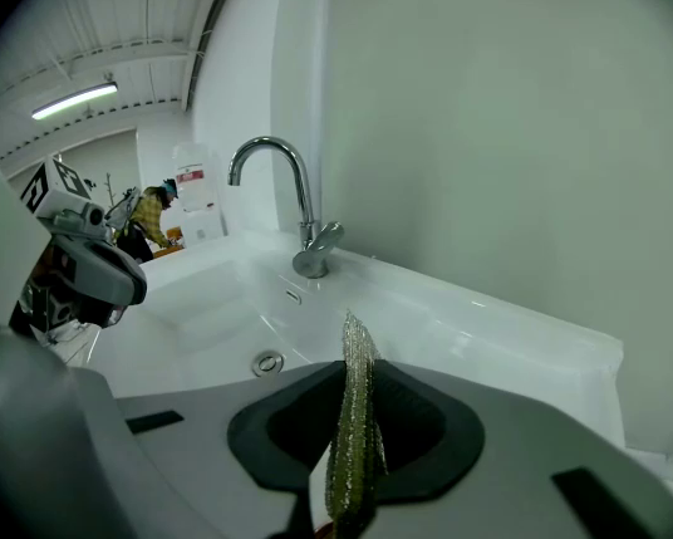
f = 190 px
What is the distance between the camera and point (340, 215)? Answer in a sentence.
I'd estimate 22.7 inches.

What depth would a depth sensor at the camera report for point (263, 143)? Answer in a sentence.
It's about 10.8 inches away.

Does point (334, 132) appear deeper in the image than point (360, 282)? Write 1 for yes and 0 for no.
1

